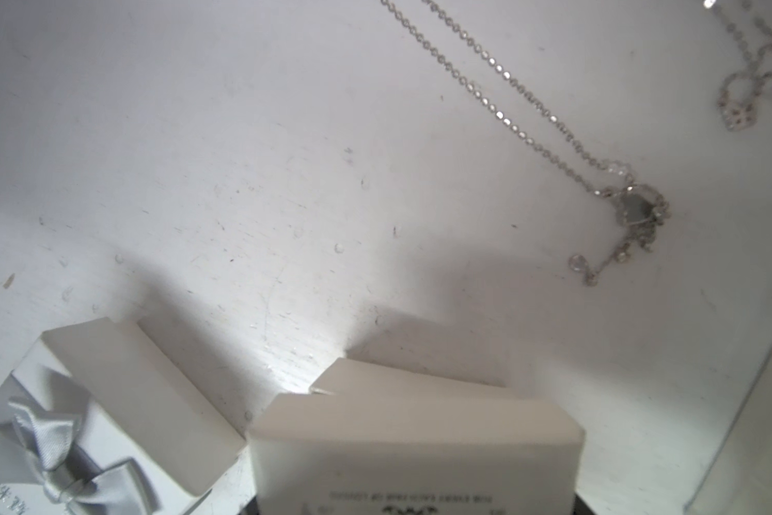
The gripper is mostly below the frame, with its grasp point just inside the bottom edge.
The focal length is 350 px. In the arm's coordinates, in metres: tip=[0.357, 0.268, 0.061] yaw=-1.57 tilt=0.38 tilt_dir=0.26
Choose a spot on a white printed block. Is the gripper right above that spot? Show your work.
White printed block: pixel (416, 473)
Spot straight below the gripper: (418, 495)
Gap right in the picture ≈ 0.001 m
Gap up in the picture ≈ 0.019 m
Picture right, in the arm's axes = (cos(yaw), sin(yaw)) = (cos(-1.57), sin(-1.57)) = (0.001, -1.000)
Picture up, in the arm's axes = (-sin(yaw), cos(yaw)) = (1.000, 0.001)
Move = gap right · picture right + gap up · picture up = 0.001 · (0.001, -1.000) + 0.019 · (1.000, 0.001) = (0.019, -0.001) m
Goal = tip + move = (0.357, 0.268) + (0.019, -0.001) = (0.376, 0.267) m
Length of the move = √(0.019² + (-0.001)²) = 0.019 m
Lined up (within 0.02 m)? 0.019 < 0.02, so yes
